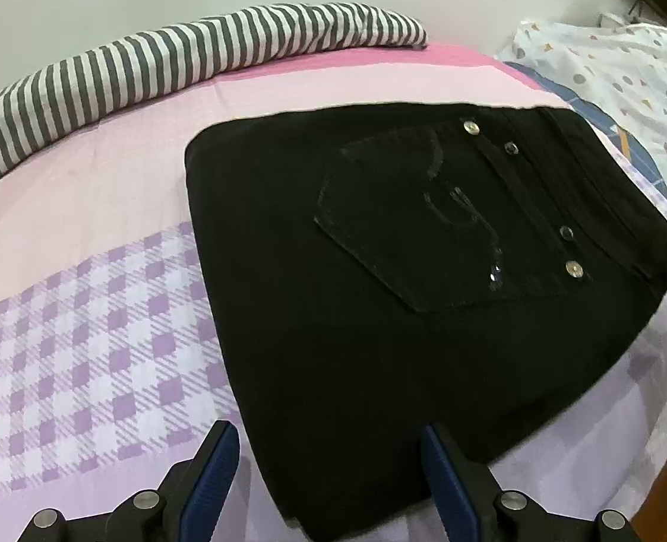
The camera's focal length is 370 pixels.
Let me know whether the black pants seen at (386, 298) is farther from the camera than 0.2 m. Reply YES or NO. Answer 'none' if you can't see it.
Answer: NO
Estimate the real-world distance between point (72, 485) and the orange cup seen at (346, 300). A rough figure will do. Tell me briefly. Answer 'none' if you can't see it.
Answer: none
